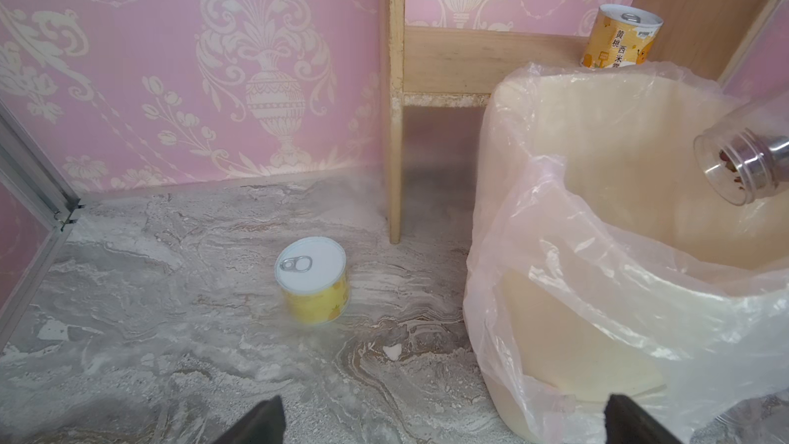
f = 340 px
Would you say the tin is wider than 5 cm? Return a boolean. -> True
